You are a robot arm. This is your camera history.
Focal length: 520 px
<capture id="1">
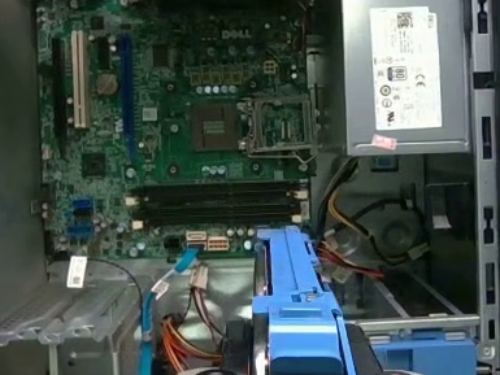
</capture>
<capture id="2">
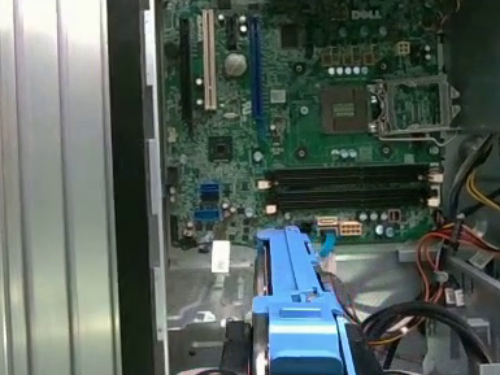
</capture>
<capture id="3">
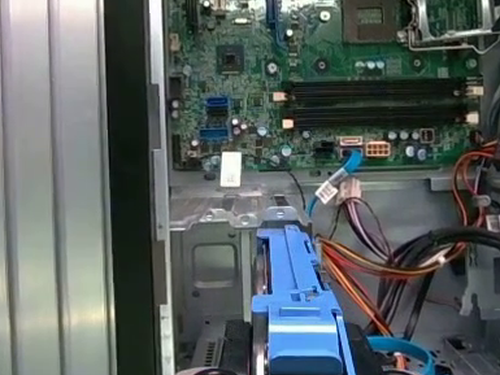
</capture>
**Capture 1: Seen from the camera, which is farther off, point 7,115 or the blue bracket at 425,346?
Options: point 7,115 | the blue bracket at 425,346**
point 7,115

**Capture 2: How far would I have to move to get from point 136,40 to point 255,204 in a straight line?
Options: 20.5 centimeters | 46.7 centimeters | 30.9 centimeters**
20.5 centimeters

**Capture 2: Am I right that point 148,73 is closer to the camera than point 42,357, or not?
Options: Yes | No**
Yes

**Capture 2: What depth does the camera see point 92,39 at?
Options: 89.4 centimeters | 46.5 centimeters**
46.5 centimeters

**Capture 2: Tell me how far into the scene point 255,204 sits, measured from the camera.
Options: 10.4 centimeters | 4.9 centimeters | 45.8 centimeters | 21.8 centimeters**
45.8 centimeters

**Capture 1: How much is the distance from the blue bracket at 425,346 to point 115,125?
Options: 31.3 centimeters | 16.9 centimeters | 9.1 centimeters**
31.3 centimeters

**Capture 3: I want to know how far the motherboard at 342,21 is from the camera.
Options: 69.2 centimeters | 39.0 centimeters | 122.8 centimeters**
39.0 centimeters

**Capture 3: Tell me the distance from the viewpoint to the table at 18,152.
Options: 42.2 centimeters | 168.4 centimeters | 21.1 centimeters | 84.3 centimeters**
42.2 centimeters

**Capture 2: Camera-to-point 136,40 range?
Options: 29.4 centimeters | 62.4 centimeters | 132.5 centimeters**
29.4 centimeters

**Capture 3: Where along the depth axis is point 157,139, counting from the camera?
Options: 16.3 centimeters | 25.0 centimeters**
25.0 centimeters

